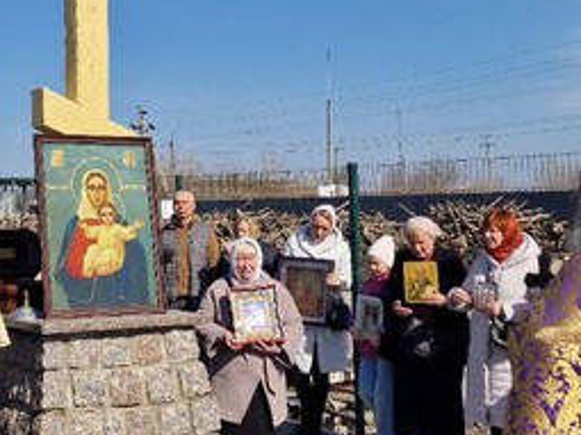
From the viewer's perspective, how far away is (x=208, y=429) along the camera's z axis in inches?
247

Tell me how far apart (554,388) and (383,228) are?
10.4 metres

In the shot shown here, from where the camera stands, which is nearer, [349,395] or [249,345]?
[249,345]

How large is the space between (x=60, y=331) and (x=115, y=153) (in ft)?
3.89

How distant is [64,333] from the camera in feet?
18.8

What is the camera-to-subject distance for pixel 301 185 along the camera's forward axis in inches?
586

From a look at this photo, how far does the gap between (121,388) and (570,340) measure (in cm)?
322

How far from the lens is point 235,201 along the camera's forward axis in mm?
16686

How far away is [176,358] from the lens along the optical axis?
6223 mm

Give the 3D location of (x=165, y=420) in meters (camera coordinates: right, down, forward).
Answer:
(-0.73, 1.17, 6.07)

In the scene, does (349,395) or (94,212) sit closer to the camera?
(94,212)

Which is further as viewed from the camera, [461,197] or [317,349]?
[461,197]

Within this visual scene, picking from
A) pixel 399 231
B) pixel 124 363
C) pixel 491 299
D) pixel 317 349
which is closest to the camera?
pixel 124 363

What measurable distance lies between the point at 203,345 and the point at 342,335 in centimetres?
199

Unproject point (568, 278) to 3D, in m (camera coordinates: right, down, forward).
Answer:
(0.82, 0.18, 3.32)

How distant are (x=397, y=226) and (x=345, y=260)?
4873mm

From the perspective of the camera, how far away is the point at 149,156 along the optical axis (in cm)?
651

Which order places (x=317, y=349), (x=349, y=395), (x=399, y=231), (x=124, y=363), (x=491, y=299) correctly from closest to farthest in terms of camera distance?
(x=124, y=363)
(x=491, y=299)
(x=317, y=349)
(x=349, y=395)
(x=399, y=231)

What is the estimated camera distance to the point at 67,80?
6.10m

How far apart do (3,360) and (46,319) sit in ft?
1.72

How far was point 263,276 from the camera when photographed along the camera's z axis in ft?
22.6

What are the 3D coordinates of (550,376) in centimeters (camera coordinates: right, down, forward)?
(76, 47, 333)

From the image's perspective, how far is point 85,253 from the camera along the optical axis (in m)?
6.05
